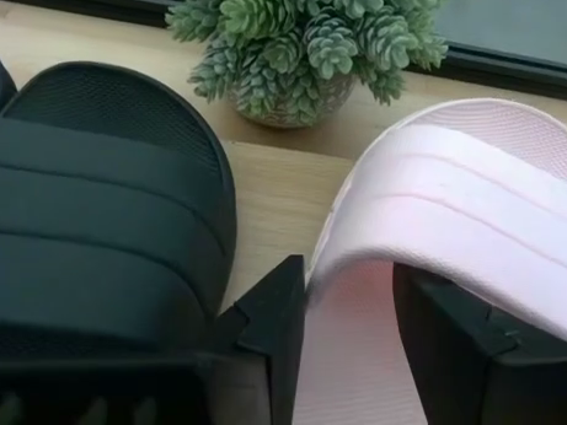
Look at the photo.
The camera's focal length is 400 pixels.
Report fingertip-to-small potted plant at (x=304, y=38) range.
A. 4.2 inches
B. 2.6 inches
A.

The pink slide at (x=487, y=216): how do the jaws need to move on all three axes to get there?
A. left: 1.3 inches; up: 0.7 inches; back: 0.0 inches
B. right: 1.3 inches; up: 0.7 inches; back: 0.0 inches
B.

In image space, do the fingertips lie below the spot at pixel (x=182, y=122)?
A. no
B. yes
B.

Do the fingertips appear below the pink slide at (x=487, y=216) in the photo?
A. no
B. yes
B.

